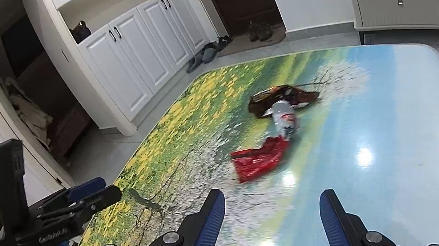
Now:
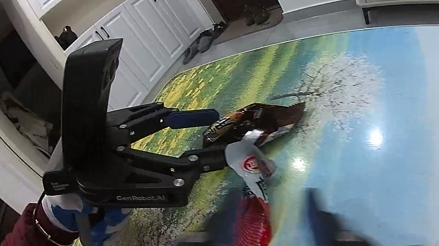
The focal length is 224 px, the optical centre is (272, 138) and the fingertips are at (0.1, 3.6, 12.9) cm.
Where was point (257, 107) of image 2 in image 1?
[288, 87]
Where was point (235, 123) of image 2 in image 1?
[272, 94]
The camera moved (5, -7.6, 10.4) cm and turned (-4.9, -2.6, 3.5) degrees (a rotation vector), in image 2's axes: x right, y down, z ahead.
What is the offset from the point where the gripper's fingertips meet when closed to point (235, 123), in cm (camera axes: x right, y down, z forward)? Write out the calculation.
Same point in image 1: (272, 94)
Lens distortion: small
With the camera's turn undone = (272, 94) rotated by (4.9, 2.6, -3.5) degrees = (279, 73)
Parallax in y = 73 − 123 = -50 px
Pixels from centre = 73 − 138 = -65 px
Depth = (focal length × move down − pixels from centre × move ahead) / parallax = (224 × (-7.6) − (-65) × 10.4) / (-50) = (-1702.4 − (-676)) / (-50) = -1026.4 / (-50) = 20.5 cm
Right of the camera = (x − centre x) × depth / focal length = (235 − 272) × 20.5 / 224 = -3.4 cm
Down from the camera = (y − centre y) × depth / focal length = (123 − 138) × 20.5 / 224 = -1.4 cm
From the fingertips = (right, down, depth) − fingertips = (-3.4, -1.4, 20.5) − (0.1, 3.6, 12.9) = (-3.5, -5.0, 7.6) cm
Between the fingers? no
